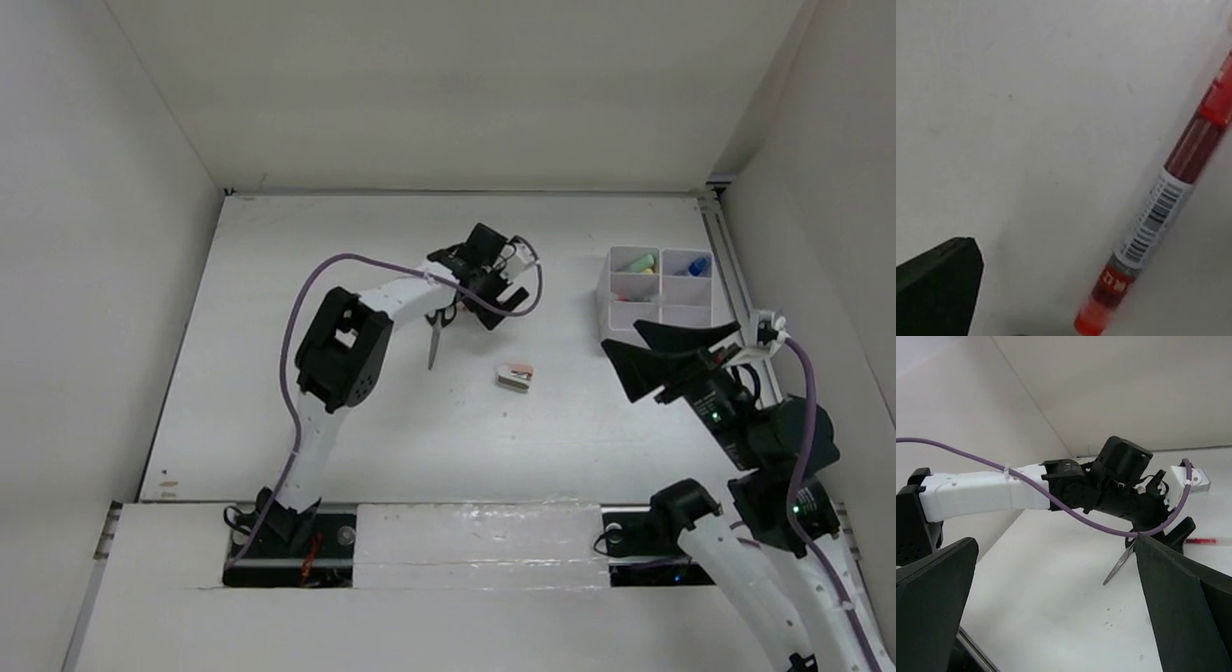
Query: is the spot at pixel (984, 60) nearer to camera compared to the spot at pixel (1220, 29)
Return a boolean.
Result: False
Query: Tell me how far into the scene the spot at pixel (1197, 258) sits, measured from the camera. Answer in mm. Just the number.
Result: 155
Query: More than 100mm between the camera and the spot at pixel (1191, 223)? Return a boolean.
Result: True
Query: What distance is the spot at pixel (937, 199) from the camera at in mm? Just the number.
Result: 178
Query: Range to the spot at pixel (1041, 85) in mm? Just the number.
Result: 157
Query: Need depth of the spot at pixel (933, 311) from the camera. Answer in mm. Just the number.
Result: 126
